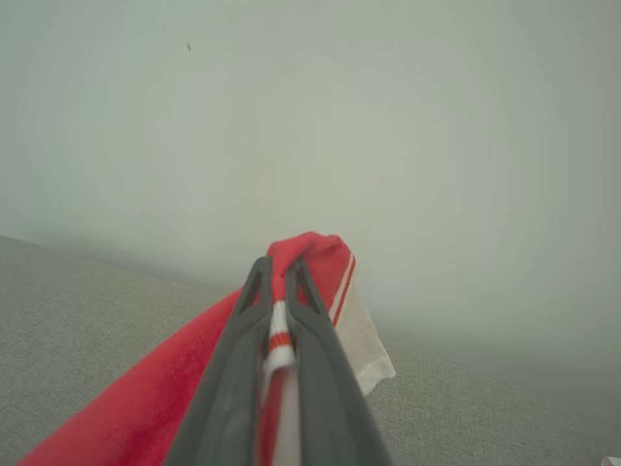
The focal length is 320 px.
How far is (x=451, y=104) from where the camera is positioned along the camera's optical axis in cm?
33.9

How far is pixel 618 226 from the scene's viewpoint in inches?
13.51

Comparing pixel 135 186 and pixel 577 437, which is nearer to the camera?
pixel 577 437

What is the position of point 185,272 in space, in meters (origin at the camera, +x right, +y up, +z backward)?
(-0.220, -0.070, -0.545)

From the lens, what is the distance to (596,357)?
0.41 m

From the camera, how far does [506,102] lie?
1.070 ft

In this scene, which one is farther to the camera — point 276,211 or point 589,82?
point 276,211

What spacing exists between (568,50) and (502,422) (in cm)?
32.3

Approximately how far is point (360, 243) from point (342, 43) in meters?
0.23

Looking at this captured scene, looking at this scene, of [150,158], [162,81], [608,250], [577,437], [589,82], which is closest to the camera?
[577,437]

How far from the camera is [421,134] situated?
14.08 inches

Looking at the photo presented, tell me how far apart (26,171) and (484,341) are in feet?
2.67

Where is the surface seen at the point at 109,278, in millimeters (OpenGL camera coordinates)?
(-245, -55, -368)

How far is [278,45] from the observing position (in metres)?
0.36

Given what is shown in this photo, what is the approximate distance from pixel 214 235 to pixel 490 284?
0.39m

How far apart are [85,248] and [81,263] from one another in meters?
0.24

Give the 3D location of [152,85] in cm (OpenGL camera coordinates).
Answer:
(-20.7, 19.3, -41.6)

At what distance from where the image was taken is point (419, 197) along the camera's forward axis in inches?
15.21

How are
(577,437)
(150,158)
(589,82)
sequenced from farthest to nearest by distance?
1. (150,158)
2. (589,82)
3. (577,437)

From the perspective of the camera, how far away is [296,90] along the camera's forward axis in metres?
0.37

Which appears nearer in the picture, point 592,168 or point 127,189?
point 592,168

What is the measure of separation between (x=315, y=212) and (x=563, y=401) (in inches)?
12.37

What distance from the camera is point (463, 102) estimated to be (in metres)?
0.34
